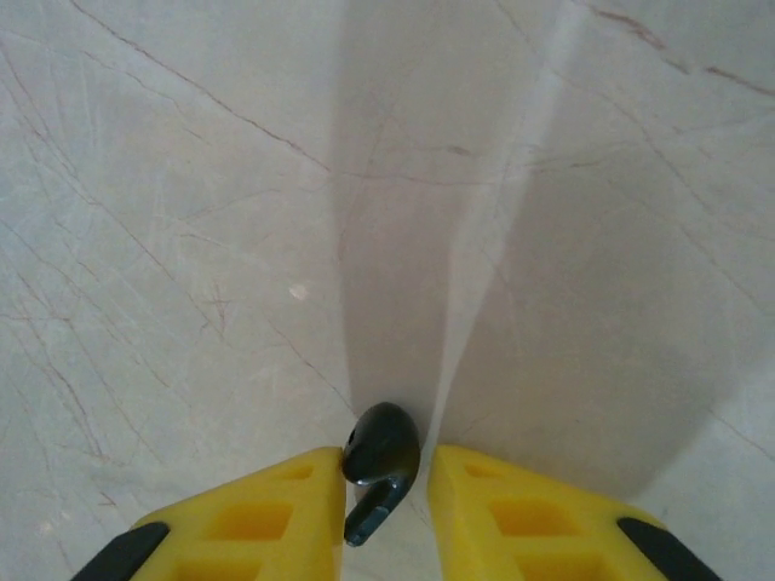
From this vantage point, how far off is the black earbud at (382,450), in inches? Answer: ~3.3 in.
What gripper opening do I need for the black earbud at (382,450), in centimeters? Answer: ~1.4 cm.
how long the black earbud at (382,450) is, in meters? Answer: ~0.023 m.
